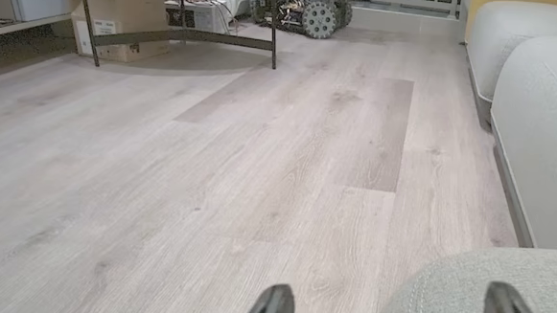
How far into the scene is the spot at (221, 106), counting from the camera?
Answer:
1.76 meters
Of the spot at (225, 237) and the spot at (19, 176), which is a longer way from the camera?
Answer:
the spot at (19, 176)
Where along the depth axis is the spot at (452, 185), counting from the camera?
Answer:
1.21 meters
